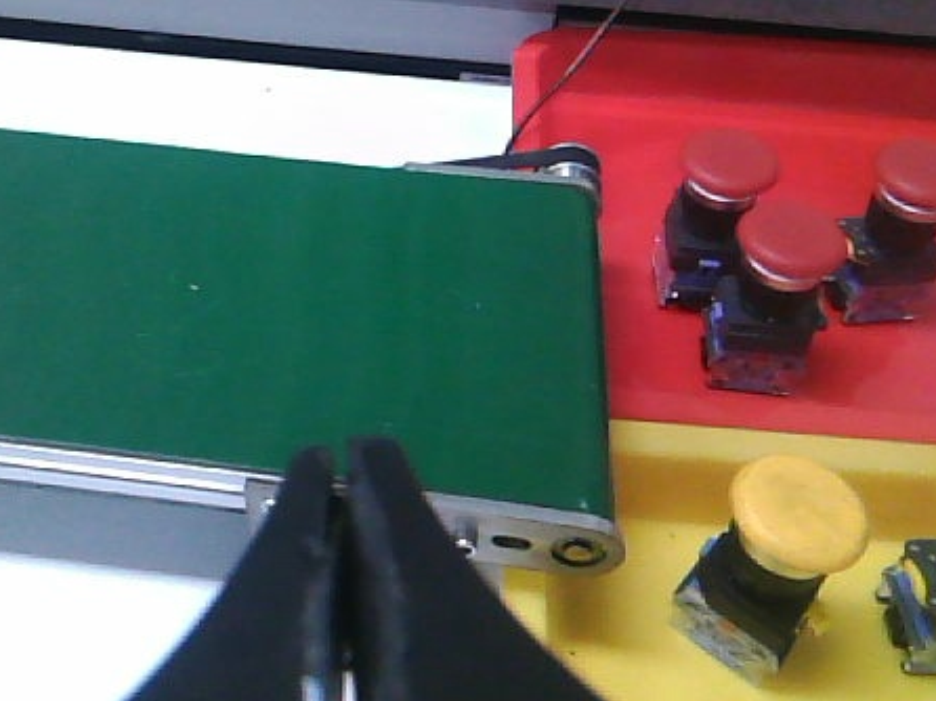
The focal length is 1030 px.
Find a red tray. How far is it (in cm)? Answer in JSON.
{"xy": [926, 380], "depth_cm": 42.6}
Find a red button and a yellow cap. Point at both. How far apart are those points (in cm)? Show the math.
Red button: at (792, 244), depth: about 37.6 cm
Yellow cap: at (800, 519), depth: about 29.3 cm
Gap across the image: about 8.4 cm
Depth gap = 37.6 - 29.3 = 8.3 cm
Straight-line distance = sqrt(gap across the image^2 + depth gap^2) = sqrt(8.4^2 + 8.3^2) = 11.8 cm
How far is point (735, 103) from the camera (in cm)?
55.4
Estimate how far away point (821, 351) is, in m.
0.437
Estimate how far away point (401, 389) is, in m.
0.337
